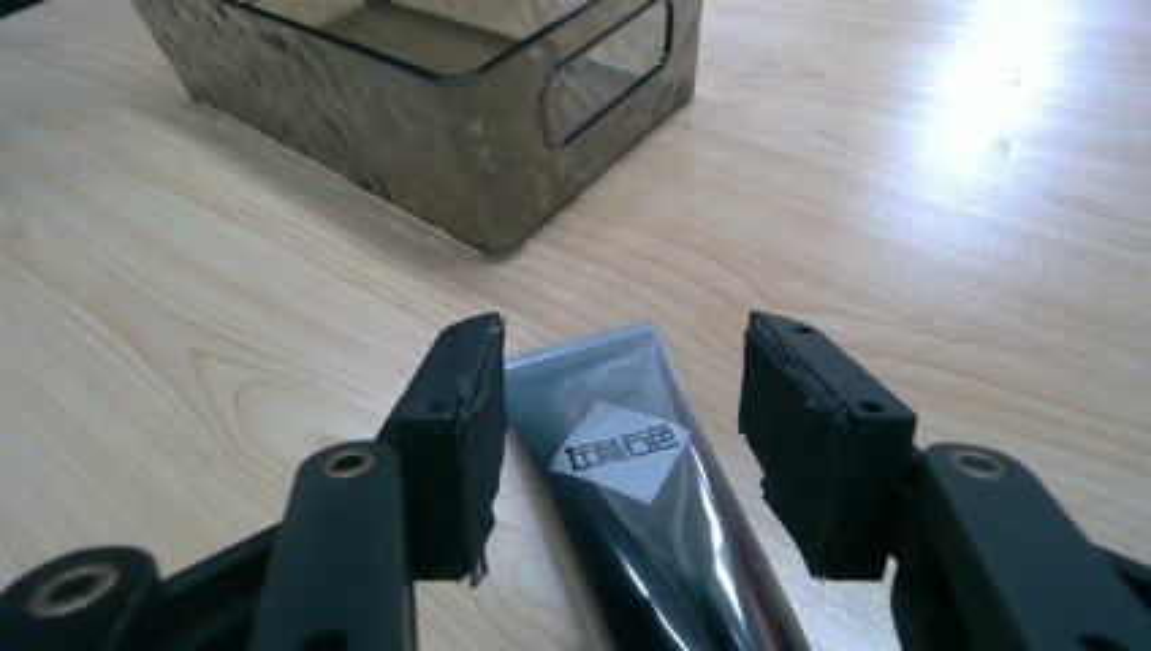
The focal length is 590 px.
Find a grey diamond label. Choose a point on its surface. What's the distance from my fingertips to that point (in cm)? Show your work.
Where the fingertips would meet: pixel (621, 359), depth ≈ 11.2 cm
Grey diamond label: pixel (620, 448), depth ≈ 15.4 cm
Ahead = object depth - fingertip depth = 15.4 - 11.2 = 4.2 cm
Right of the fingertips ≈ 0.3 cm
Down from the fingertips ≈ 2.6 cm
Distance = sqrt(ahead^2 + right^2 + down^2) = sqrt(4.2^2 + 0.3^2 + 2.6^2) = 4.9 cm
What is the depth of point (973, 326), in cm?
19.6
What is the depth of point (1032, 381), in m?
0.18
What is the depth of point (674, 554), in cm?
13.1
